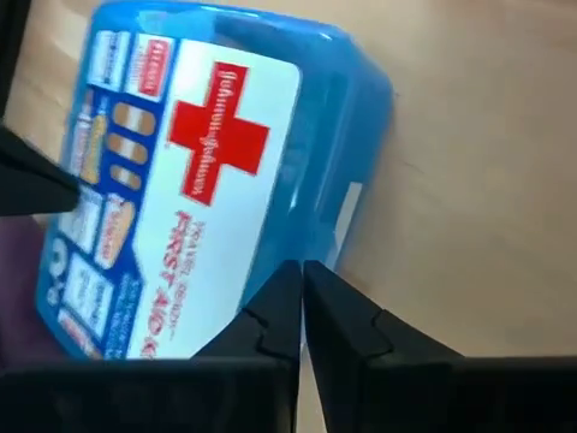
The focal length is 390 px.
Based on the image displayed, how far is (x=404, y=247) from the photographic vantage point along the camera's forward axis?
5.12 inches

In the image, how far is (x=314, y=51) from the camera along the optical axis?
0.110 m

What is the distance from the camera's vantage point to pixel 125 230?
0.152 meters

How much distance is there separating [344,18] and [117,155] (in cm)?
10.3

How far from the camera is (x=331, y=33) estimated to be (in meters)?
0.111

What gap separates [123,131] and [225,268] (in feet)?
0.244

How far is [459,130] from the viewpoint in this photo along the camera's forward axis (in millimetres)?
121

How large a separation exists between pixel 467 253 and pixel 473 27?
68mm

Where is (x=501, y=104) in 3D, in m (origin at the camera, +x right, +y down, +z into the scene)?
(0.062, -0.033, 0.115)

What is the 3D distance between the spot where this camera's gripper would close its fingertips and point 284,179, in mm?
31

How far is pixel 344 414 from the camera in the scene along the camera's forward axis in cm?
7.1

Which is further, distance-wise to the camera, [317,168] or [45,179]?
[45,179]

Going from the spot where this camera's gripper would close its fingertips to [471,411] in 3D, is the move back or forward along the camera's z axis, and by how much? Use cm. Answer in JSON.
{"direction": "back", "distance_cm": 7.4}

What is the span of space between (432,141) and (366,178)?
24 mm

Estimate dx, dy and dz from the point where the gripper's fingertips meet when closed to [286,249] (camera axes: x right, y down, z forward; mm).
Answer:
(-7, -9, 6)

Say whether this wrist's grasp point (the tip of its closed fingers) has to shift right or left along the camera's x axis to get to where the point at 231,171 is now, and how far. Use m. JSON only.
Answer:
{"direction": "left", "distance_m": 0.024}

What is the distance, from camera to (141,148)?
0.148 metres

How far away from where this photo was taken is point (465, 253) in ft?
0.392

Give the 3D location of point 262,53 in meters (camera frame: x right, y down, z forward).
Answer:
(-0.008, -0.050, 0.118)

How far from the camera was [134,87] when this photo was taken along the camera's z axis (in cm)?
15.0

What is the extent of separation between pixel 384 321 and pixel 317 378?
1.09 inches

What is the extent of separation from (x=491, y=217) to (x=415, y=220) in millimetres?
22

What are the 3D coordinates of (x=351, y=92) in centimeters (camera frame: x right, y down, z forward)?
(1.8, -3.5, 11.0)

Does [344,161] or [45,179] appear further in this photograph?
[45,179]
